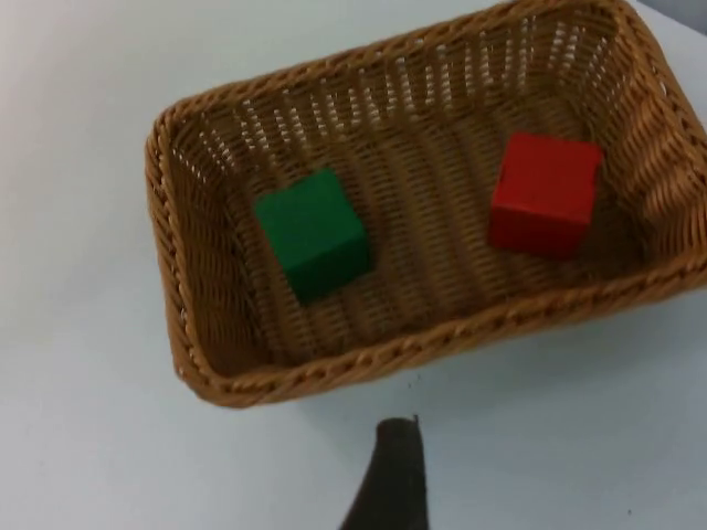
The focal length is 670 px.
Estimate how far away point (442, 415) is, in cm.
37.6
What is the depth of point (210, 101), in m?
0.395
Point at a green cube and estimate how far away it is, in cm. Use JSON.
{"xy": [315, 232], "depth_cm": 35.6}
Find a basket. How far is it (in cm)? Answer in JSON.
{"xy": [411, 115], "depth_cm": 42.8}
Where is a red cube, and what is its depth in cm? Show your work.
Pixel: (544, 195)
Edges: (533, 253), (555, 138)
Size in pixels = √((555 - 533)² + (253 - 138)²) = 117 px
Physical size ≈ 6.5 cm
Distance from the camera = focal length · physical size / size in pixels = 670 · 6.5 / 117 = 37.2 cm
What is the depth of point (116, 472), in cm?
38.7
